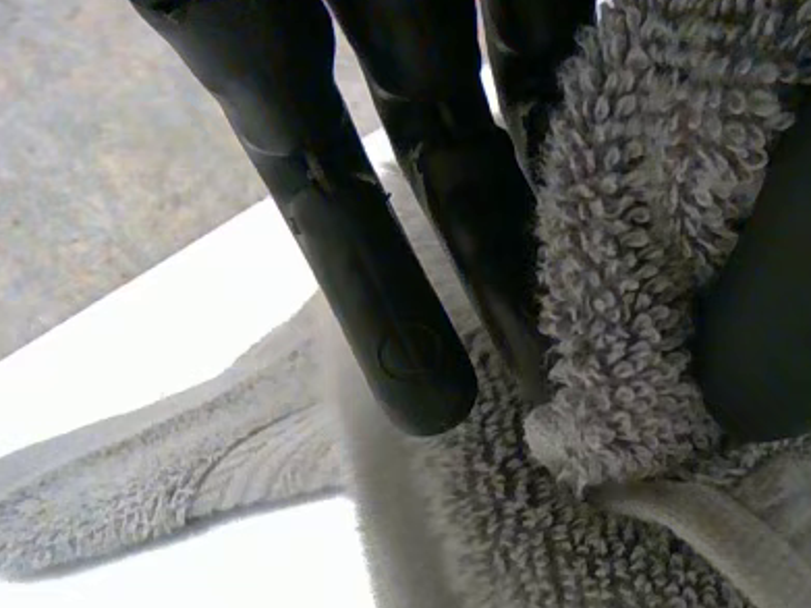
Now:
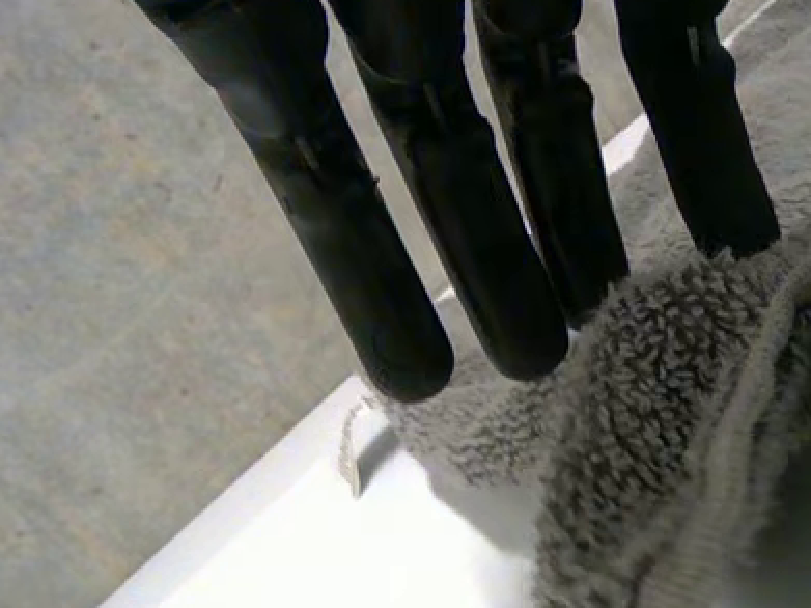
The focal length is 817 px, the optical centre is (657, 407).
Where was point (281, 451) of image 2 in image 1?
[115, 301]
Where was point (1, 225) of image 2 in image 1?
out of view
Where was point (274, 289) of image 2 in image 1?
[128, 136]
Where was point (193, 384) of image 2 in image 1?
[28, 217]
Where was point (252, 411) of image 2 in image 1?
[91, 255]
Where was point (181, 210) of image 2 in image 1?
[28, 33]
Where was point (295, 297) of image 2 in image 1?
[150, 149]
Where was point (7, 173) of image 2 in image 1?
out of view
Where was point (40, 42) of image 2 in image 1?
out of view
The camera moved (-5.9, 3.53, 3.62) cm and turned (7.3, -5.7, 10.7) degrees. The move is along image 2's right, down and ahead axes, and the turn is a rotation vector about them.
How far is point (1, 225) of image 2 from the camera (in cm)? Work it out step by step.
In image 1: out of view, so can't triangulate
Depth by eye ≈ 49.1 cm
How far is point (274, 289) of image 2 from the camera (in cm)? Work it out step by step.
In image 1: (128, 136)
Lens distortion: small
Without the rotation = (128, 136) rotated by (-7.3, 5.7, -10.7) degrees = (220, 345)
Parallax in y = 345 − 289 = 56 px
Pixels from centre = 345 − 407 = -62 px
Depth = (focal length × move down − pixels from centre × move ahead) ÷ parallax = (817 × 3.53 − (-62) × 3.62) ÷ 56 = (2884.01 − (-224.44)) ÷ 56 = 3108.45 ÷ 56 = 55.5 cm
